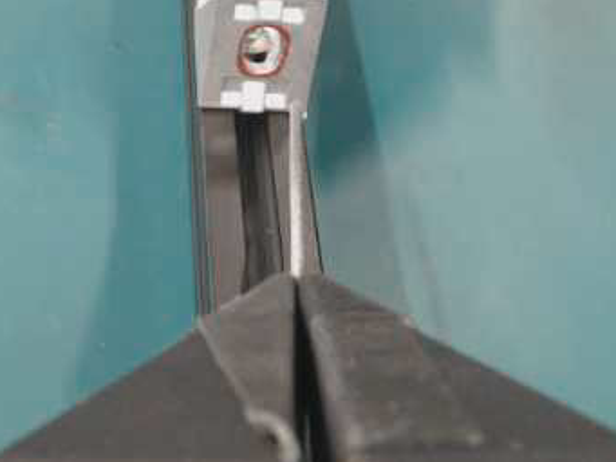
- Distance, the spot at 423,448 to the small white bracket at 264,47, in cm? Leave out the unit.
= 13.4
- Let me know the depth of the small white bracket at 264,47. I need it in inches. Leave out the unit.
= 8.2
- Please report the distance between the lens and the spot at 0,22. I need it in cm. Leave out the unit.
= 27.6
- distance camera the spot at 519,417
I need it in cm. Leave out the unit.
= 9.0
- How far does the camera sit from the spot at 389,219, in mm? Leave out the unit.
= 259
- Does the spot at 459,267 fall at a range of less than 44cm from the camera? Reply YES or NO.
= YES
